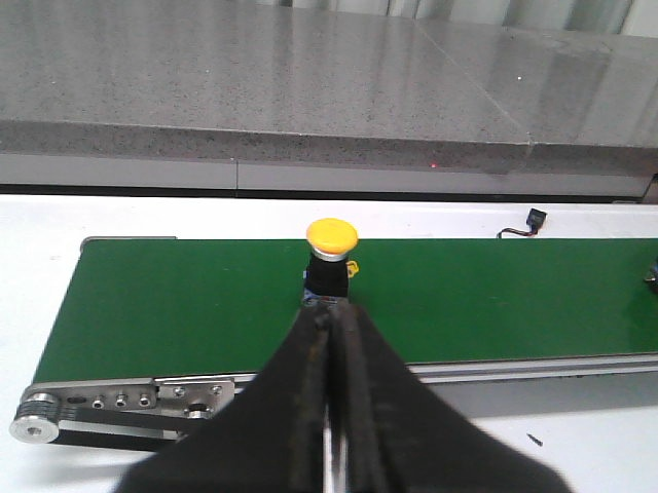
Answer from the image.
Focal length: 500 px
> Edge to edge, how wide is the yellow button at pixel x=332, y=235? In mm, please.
A gripper closing on the yellow button at pixel x=332, y=235 needs an opening of about 36 millimeters.
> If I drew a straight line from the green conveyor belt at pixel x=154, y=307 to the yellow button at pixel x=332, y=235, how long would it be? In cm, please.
The distance of the green conveyor belt at pixel x=154, y=307 from the yellow button at pixel x=332, y=235 is about 15.0 centimeters.
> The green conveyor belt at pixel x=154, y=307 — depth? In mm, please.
From the lens, the green conveyor belt at pixel x=154, y=307 is about 388 millimeters away.
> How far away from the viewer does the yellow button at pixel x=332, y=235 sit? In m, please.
The yellow button at pixel x=332, y=235 lies at roughly 0.360 meters from the camera.
